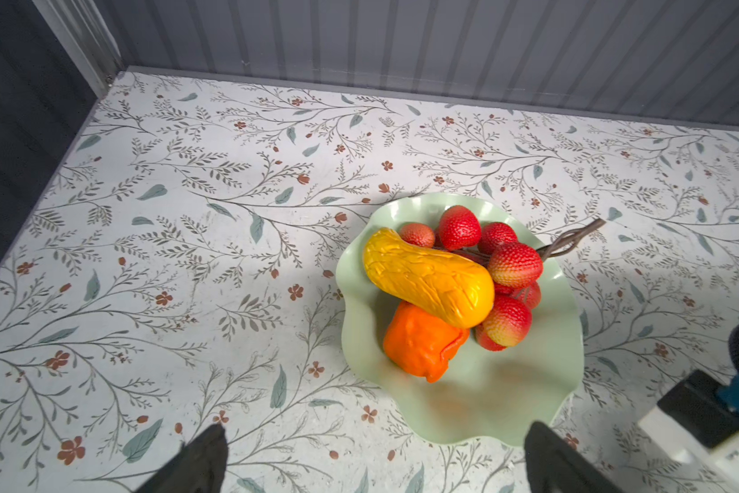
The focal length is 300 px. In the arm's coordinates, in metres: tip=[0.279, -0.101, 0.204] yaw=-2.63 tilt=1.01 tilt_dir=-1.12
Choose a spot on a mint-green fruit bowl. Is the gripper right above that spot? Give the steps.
Mint-green fruit bowl: at (504, 389)
Spot straight below the gripper: (348, 455)
Offset right in the image ≈ 0.139 m
Offset up in the image ≈ 0.047 m
Image right, in the arm's axes = (cos(yaw), sin(yaw)) = (cos(-2.63), sin(-2.63)) = (-0.872, -0.490)
Image up, in the arm's axes = (-sin(yaw), cos(yaw)) = (0.490, -0.872)
Move = offset right × image right + offset up × image up = 0.139 × (-0.872, -0.490) + 0.047 × (0.490, -0.872) = (-0.098, -0.109) m
New position = tip + move = (0.279, -0.101) + (-0.098, -0.109) = (0.181, -0.210) m
Distance to move = √((-0.098)² + (-0.109)²) = 0.147 m
Lined up (within 0.02 m)? 0.147 ≥ 0.02, so no
